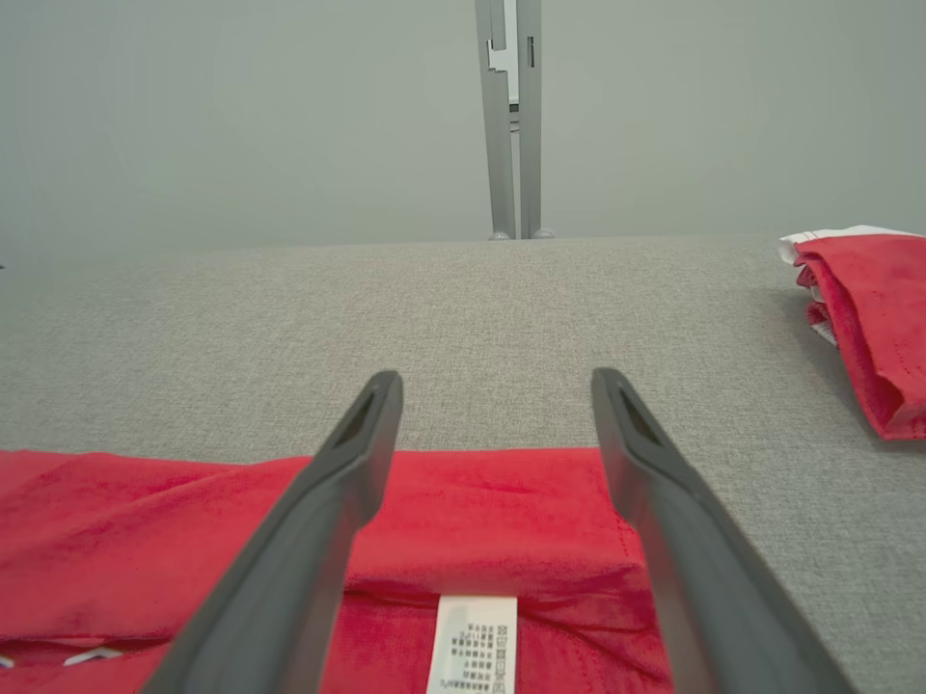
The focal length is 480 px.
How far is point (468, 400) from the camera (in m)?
0.256
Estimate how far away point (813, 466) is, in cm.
21.2
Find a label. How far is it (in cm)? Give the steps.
Pixel: (470, 646)
Edge pixels: (433, 644), (516, 646)
Apparent span = √((516 - 433)² + (646 - 644)²) = 83 px
Real span ≈ 2.6 cm
Distance = focal length × real span / apparent span = 480 × 2.6 / 83 = 15.0 cm
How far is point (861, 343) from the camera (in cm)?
22.9
